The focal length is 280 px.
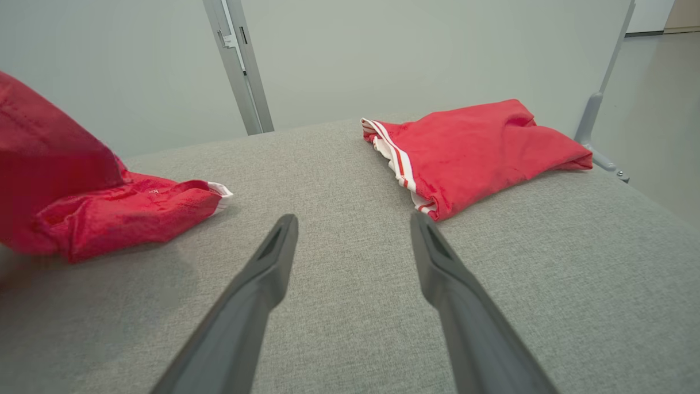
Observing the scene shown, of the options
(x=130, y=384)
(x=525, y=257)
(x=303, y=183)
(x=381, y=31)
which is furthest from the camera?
(x=381, y=31)

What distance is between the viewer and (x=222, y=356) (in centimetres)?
5.9

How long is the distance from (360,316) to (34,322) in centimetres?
26.0

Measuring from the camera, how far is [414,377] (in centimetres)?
15.9

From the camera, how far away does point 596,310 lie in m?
0.184

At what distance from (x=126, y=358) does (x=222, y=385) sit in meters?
0.181

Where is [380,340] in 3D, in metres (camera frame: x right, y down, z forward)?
(0.019, 0.090, 0.176)

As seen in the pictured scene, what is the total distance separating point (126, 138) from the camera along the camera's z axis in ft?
2.099

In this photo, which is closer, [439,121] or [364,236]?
[364,236]

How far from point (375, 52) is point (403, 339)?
608 mm

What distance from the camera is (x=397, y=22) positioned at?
0.598 meters

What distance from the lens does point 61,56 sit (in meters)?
0.523

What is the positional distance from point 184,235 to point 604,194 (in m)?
0.406

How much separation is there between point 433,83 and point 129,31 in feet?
2.158

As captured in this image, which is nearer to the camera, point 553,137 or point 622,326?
point 622,326

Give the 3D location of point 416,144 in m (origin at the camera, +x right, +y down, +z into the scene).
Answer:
(0.071, -0.056, 0.305)

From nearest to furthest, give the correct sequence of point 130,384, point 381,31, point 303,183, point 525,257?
point 130,384 → point 525,257 → point 303,183 → point 381,31

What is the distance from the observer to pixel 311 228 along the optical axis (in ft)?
0.824

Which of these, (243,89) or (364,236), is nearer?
(364,236)

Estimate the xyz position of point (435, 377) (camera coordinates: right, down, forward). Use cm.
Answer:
(4.8, 10.3, 15.9)

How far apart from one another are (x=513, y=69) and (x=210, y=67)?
0.724 metres

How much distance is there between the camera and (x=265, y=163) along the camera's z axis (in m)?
0.351

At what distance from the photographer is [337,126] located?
0.428 metres
